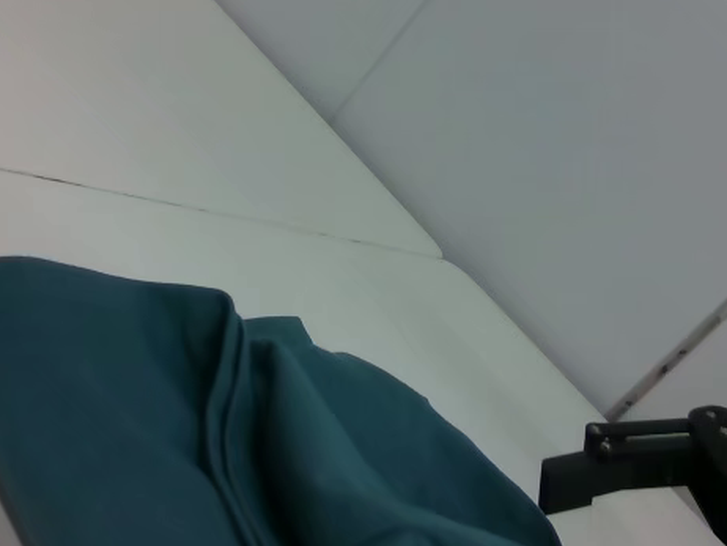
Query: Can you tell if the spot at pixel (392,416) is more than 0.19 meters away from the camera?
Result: yes
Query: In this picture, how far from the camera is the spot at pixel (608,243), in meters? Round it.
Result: 0.82 meters
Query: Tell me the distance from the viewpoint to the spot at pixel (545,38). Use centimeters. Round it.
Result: 85 centimeters
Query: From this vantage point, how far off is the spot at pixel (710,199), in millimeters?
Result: 781 millimeters
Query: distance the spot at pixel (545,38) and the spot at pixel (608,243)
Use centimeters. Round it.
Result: 19 centimeters
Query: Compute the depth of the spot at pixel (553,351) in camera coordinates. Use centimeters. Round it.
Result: 83 centimeters
